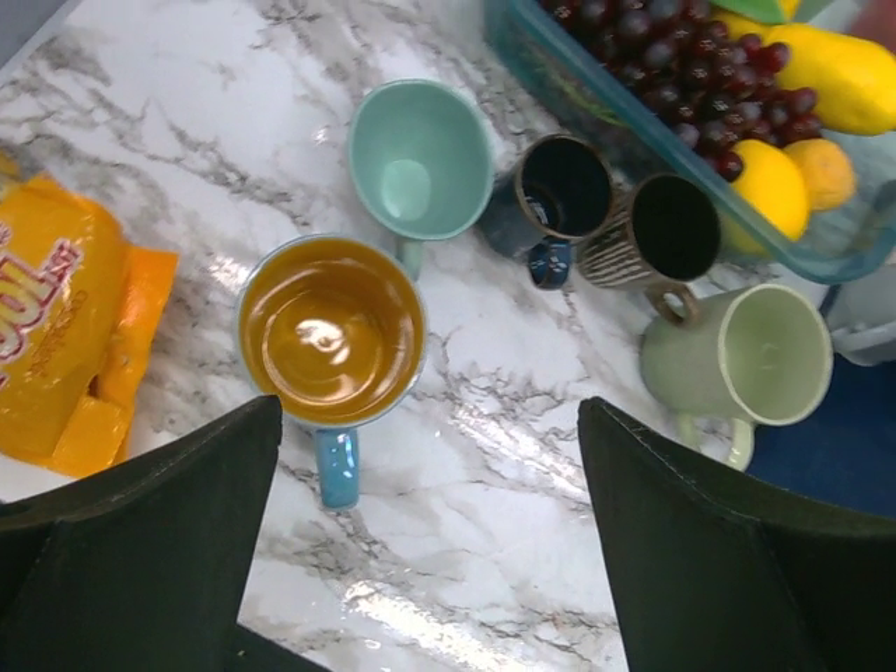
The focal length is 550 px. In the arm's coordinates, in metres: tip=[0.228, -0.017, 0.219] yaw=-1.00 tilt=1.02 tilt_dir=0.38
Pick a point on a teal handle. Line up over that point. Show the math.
Teal handle: at (338, 447)
Where the gripper would land: (374, 409)
Gap right in the image ≈ -0.014 m
Gap up in the image ≈ -0.016 m
Image right, in the arm's axes = (cos(yaw), sin(yaw)) = (cos(-1.00), sin(-1.00)) = (0.540, -0.841)
Image up, in the arm's axes = (-sin(yaw), cos(yaw)) = (0.841, 0.540)
Move = gap right * image right + gap up * image up = -0.014 * (0.540, -0.841) + (-0.016) * (0.841, 0.540) = (-0.021, 0.003) m
Target = tip + move = (0.228, -0.017) + (-0.021, 0.003) = (0.207, -0.014) m
Distance to move = sqrt((-0.021)^2 + 0.003^2) = 0.021 m
Already lined up (within 0.02 m)? 0.021 >= 0.02, so no
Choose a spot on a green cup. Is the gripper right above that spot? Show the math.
Green cup: at (417, 140)
Where the gripper would land: (374, 409)
Gap right in the image ≈ 0.041 m
Gap up in the image ≈ 0.172 m
Image right, in the arm's axes = (cos(yaw), sin(yaw)) = (cos(-1.00), sin(-1.00)) = (0.540, -0.841)
Image up, in the arm's axes = (-sin(yaw), cos(yaw)) = (0.841, 0.540)
Move = gap right * image right + gap up * image up = 0.041 * (0.540, -0.841) + 0.172 * (0.841, 0.540) = (0.167, 0.058) m
Target = tip + move = (0.228, -0.017) + (0.167, 0.058) = (0.395, 0.041) m
Distance to move = sqrt(0.167^2 + 0.058^2) = 0.177 m
Lined up (within 0.02 m)? 0.177 >= 0.02, so no
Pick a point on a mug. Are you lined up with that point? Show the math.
Mug: at (753, 364)
Where the gripper would land: (374, 409)
Gap right in the image ≈ 0.289 m
Gap up in the image ≈ 0.030 m
Image right, in the arm's axes = (cos(yaw), sin(yaw)) = (cos(-1.00), sin(-1.00)) = (0.540, -0.841)
Image up, in the arm's axes = (-sin(yaw), cos(yaw)) = (0.841, 0.540)
Move = gap right * image right + gap up * image up = 0.289 * (0.540, -0.841) + 0.030 * (0.841, 0.540) = (0.181, -0.227) m
Target = tip + move = (0.228, -0.017) + (0.181, -0.227) = (0.409, -0.244) m
Distance to move = sqrt(0.181^2 + (-0.227)^2) = 0.290 m
Lined up (within 0.02 m)? 0.290 >= 0.02, so no
